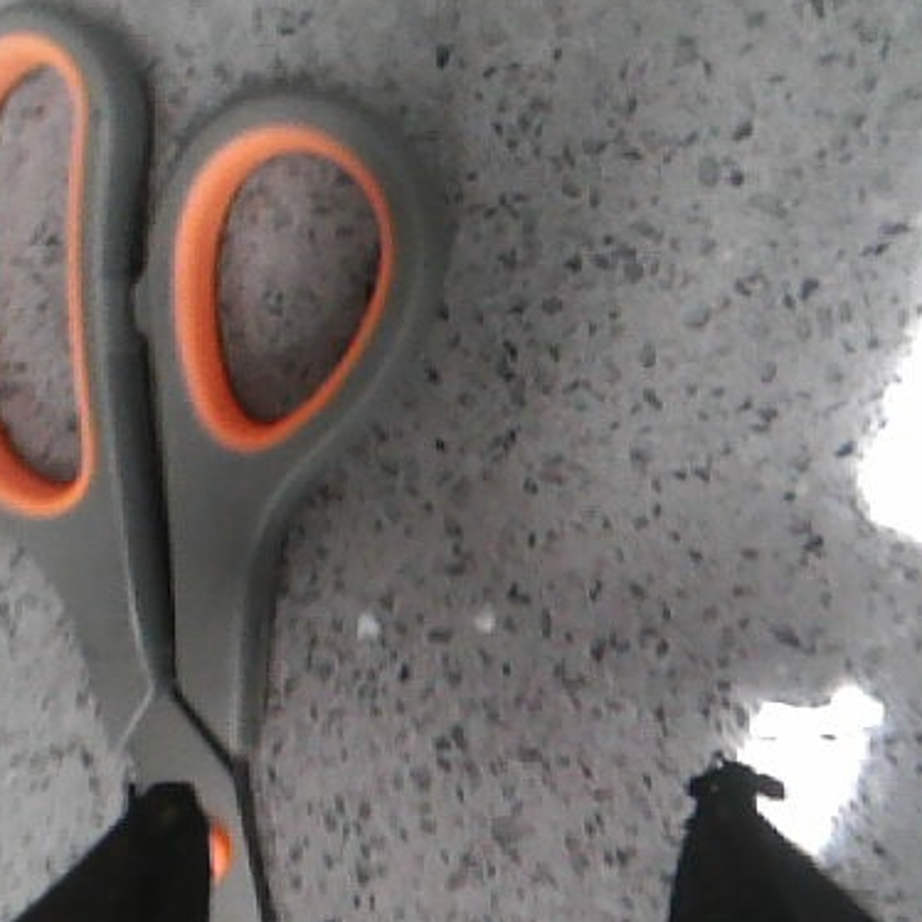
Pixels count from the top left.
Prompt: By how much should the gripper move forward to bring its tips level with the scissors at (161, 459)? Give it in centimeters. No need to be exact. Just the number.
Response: 7

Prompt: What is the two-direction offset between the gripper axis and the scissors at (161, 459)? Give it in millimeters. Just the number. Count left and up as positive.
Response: 39, 21

